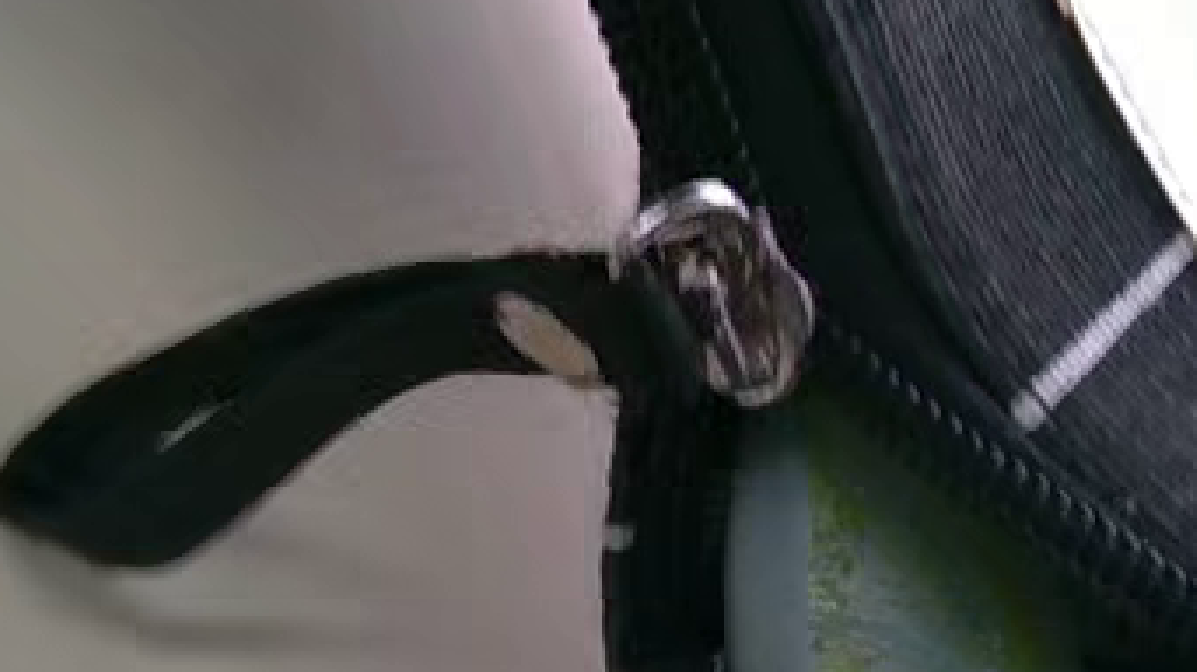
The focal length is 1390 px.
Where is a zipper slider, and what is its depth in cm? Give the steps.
Position in the image: (733, 306)
Opposite edges: (654, 200), (797, 381)
Size in pixels = √((797 − 654)² + (381 − 200)²) = 231 px
True size ≈ 1.4 cm
Distance from the camera = focal length × true size ÷ size in pixels = 1390 × 1.4 ÷ 231 = 8.4 cm
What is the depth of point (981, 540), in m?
0.088
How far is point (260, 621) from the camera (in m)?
0.121
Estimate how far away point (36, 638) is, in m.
0.110
